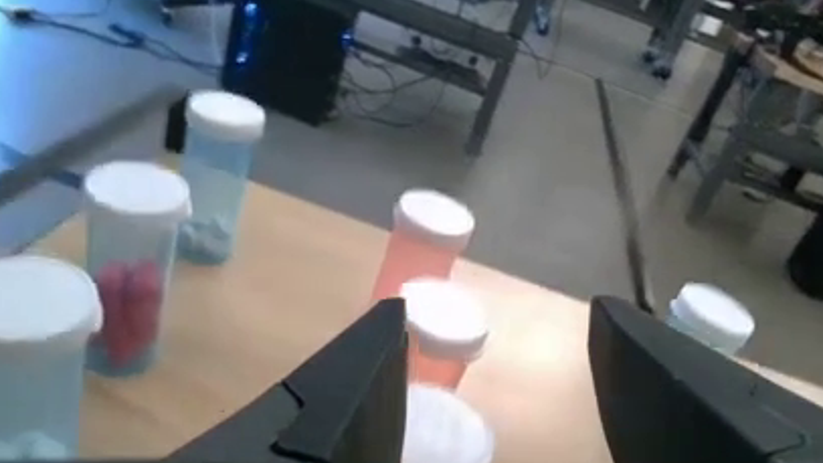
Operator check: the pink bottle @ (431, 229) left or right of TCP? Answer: left
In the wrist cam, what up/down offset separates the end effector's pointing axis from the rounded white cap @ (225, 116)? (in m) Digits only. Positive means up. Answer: 0.006
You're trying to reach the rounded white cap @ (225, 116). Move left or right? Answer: left
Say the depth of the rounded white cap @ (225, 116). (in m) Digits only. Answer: 0.230
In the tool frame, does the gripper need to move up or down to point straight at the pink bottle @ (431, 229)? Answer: down
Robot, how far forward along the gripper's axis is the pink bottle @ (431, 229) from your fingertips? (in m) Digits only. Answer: 0.099
